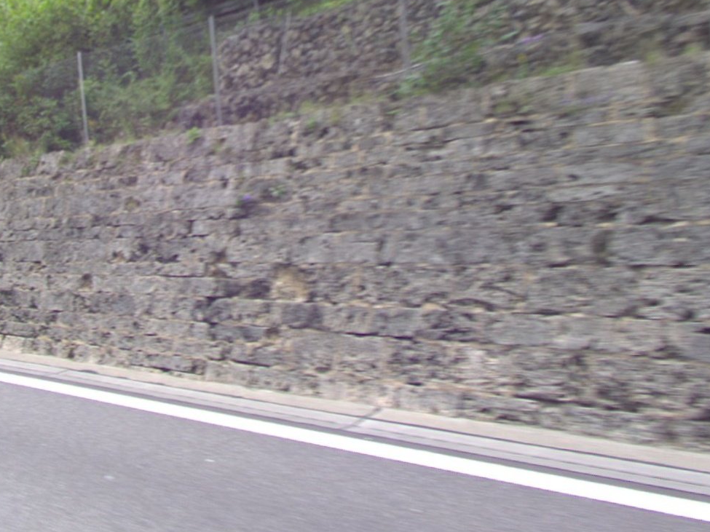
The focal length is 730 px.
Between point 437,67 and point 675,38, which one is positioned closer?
point 675,38

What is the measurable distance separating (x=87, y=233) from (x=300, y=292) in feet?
11.5

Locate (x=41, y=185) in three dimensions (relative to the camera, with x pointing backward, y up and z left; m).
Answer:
(-9.84, 1.13, 4.49)

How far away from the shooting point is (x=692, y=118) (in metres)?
5.84

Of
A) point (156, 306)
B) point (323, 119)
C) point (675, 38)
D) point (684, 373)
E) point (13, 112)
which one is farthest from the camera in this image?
point (13, 112)

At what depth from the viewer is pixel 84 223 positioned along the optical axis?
9.14m

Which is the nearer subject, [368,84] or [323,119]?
[323,119]

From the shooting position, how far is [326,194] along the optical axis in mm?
7288

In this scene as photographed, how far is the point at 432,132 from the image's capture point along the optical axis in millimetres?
6862

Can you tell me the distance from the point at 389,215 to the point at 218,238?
205 cm

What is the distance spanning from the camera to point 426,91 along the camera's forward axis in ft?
23.3

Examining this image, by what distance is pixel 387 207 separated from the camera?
22.8ft

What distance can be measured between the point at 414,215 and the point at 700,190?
84.9 inches

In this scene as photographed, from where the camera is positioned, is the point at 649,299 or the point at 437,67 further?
the point at 437,67

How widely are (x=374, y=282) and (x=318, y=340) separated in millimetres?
747

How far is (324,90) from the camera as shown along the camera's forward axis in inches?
327

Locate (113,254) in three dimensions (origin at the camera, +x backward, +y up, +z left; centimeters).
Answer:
(-876, 14, 301)

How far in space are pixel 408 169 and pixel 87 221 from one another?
180 inches

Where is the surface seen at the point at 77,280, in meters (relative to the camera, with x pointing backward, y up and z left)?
(-8.89, -0.20, 3.54)

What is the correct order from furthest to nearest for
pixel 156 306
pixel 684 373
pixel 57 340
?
pixel 57 340
pixel 156 306
pixel 684 373

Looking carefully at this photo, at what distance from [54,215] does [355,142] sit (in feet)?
15.7

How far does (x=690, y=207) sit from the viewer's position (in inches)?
224

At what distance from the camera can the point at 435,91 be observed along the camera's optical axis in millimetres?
6933
